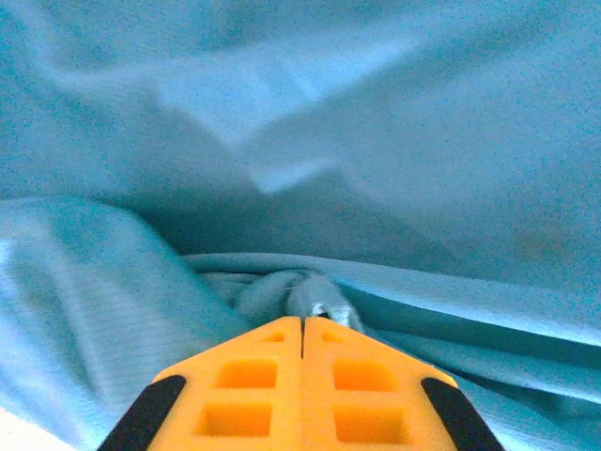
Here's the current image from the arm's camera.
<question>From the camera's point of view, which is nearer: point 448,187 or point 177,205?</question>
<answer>Point 448,187.</answer>
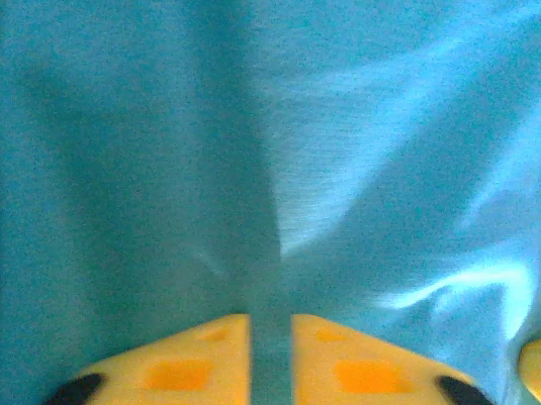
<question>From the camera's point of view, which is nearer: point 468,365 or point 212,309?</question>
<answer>Point 212,309.</answer>
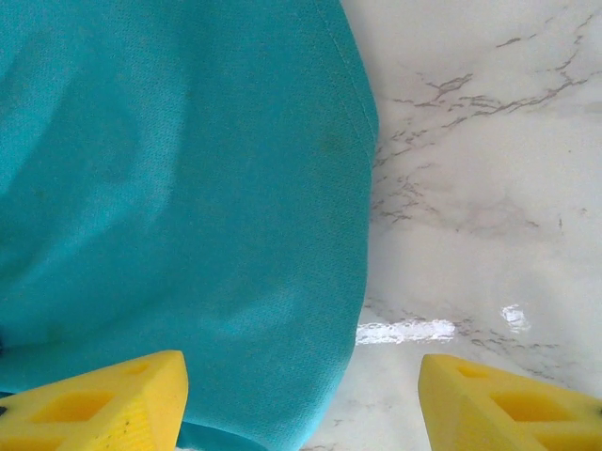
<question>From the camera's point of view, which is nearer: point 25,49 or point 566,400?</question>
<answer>Point 566,400.</answer>
